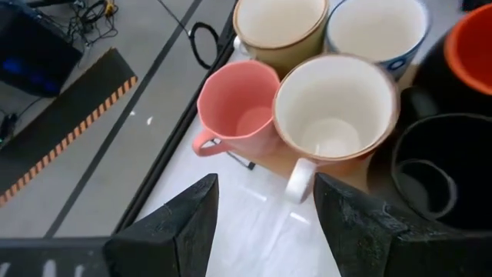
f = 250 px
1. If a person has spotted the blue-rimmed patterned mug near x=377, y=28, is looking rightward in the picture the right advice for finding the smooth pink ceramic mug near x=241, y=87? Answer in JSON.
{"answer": "no"}
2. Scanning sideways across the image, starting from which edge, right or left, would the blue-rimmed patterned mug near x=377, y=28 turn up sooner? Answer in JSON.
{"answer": "right"}
